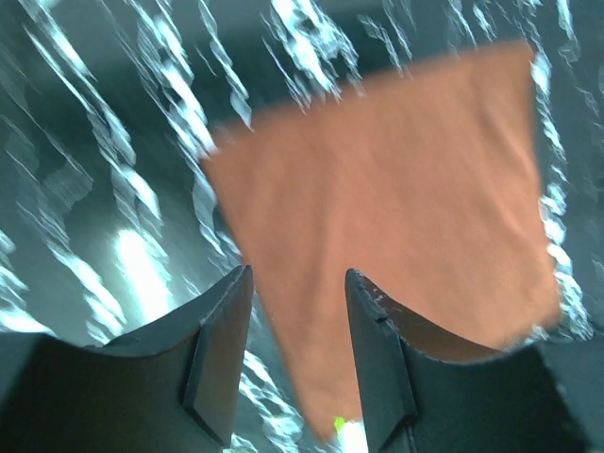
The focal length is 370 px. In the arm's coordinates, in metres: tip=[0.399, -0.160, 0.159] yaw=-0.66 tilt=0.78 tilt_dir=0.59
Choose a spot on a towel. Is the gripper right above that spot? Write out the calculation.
Towel: pixel (397, 179)
Going straight down, the gripper lands at: (245, 229)
Gap right in the picture ≈ 0.132 m
Gap up in the picture ≈ 0.040 m
Picture right, in the arm's axes = (cos(yaw), sin(yaw)) = (cos(-0.66), sin(-0.66)) = (0.790, -0.613)
Picture up, in the arm's axes = (-sin(yaw), cos(yaw)) = (0.613, 0.790)
Move = gap right × picture right + gap up × picture up = 0.132 × (0.790, -0.613) + 0.040 × (0.613, 0.790) = (0.129, -0.049) m
Target = tip + move = (0.399, -0.160) + (0.129, -0.049) = (0.528, -0.209) m
Length of the move = √(0.129² + (-0.049)²) = 0.138 m
Lined up (within 0.02 m)? 0.138 ≥ 0.02, so no
